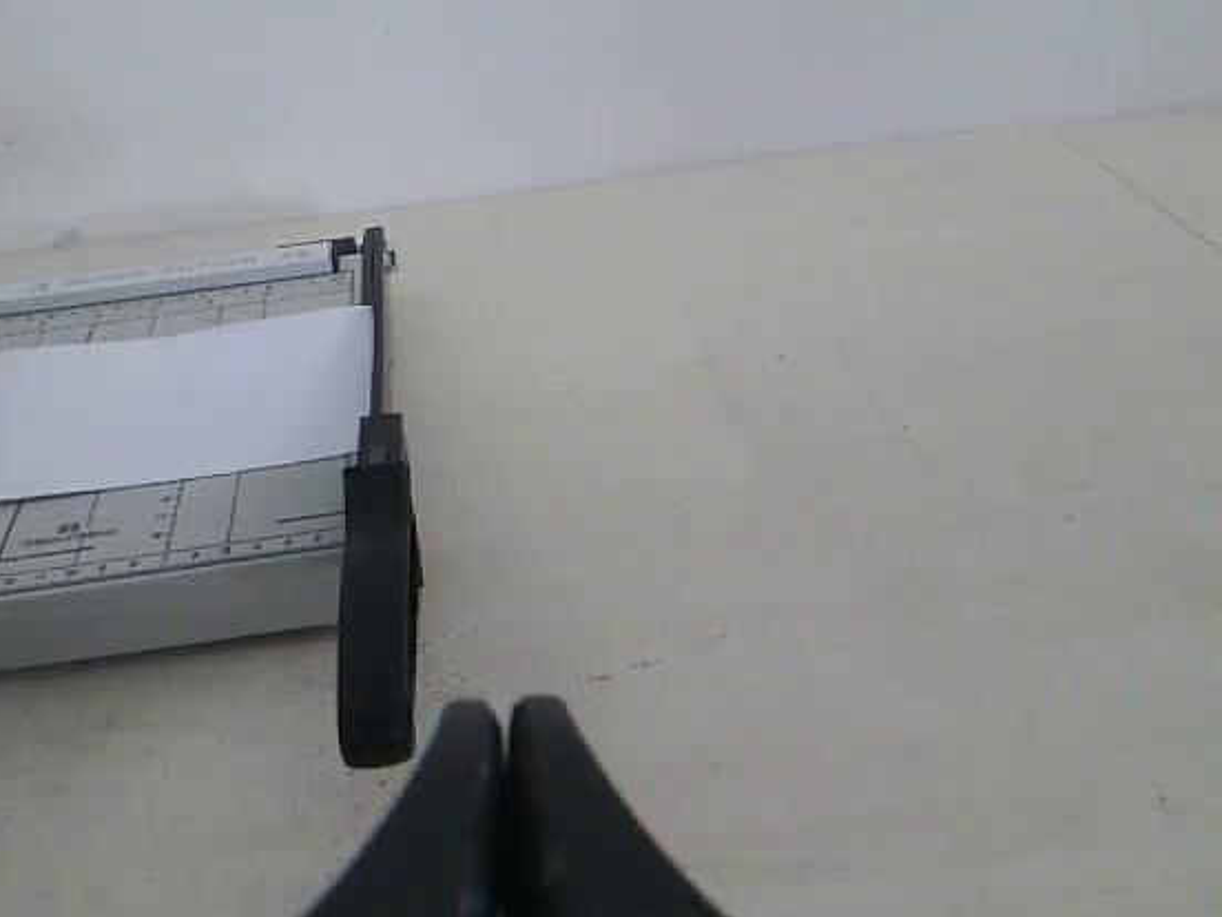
* **the blade handle at 377,610 breadth:** 2.0 cm
